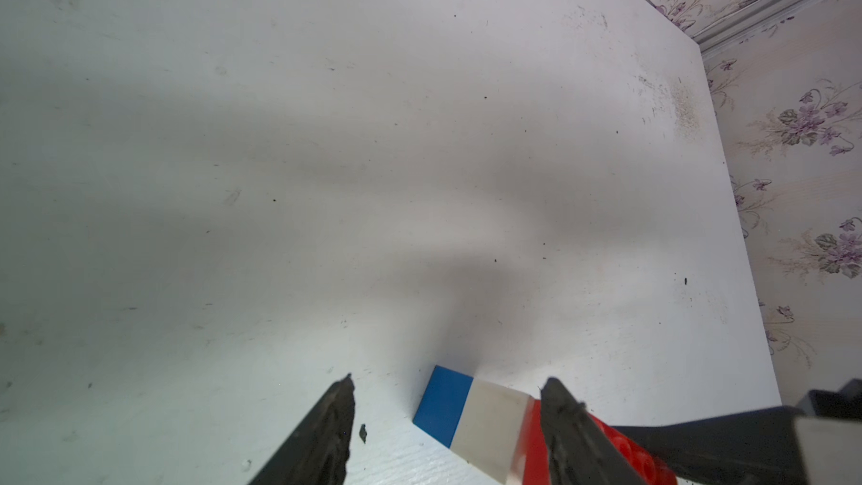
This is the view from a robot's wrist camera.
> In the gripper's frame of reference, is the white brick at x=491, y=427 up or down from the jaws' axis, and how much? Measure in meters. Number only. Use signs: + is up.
-0.054
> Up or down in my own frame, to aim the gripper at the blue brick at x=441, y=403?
down
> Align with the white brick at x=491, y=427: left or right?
right
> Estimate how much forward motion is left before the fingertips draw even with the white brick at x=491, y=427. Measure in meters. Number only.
0.024
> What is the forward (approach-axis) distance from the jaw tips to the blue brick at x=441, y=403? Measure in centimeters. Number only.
5.0
